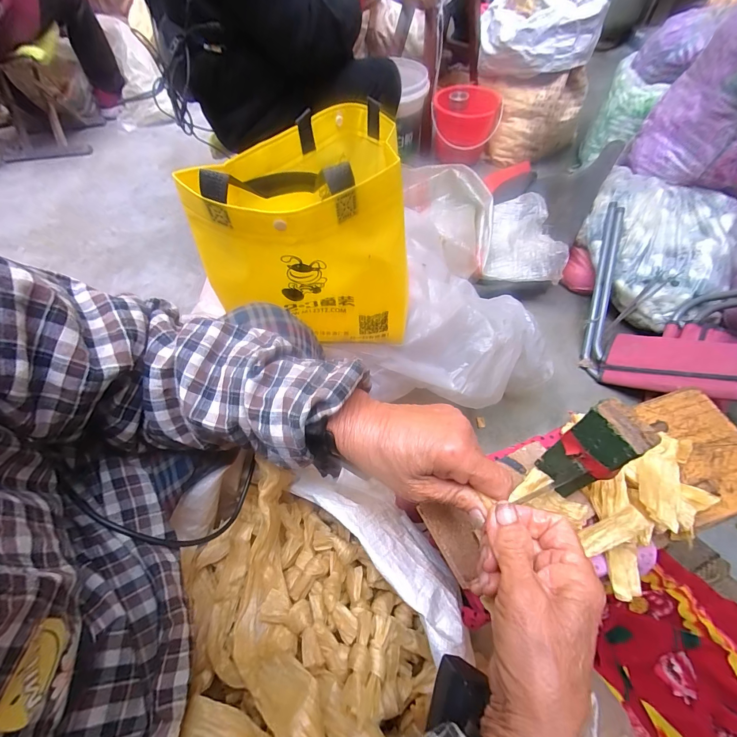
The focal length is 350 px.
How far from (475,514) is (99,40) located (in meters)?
2.125

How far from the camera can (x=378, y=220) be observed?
344 millimetres

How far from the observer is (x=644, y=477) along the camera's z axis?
1.014 feet

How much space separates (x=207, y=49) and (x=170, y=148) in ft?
2.515

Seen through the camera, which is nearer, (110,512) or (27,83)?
(110,512)

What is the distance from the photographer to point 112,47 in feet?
4.531

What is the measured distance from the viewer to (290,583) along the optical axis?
353 millimetres

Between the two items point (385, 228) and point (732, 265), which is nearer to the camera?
point (385, 228)

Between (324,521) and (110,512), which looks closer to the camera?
(110,512)

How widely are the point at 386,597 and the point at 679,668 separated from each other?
460 millimetres

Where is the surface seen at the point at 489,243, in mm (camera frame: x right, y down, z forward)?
(314, -326, 911)

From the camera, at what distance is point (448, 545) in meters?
0.301

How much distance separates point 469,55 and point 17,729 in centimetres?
191.5

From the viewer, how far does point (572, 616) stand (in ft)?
0.597

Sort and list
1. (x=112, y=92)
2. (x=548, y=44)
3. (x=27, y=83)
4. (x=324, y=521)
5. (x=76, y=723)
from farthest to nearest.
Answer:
(x=112, y=92) > (x=27, y=83) > (x=548, y=44) > (x=324, y=521) > (x=76, y=723)

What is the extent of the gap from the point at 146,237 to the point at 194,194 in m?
1.011

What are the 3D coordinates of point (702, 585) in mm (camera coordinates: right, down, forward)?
(528, 343, 555)

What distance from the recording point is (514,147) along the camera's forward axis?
1.217m

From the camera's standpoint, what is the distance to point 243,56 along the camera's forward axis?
75.0cm

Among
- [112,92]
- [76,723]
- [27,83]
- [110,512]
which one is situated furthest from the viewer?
[112,92]

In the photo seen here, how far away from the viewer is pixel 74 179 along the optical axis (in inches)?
50.89

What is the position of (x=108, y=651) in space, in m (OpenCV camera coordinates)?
(-0.181, 0.196, 0.243)

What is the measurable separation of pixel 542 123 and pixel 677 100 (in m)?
0.383
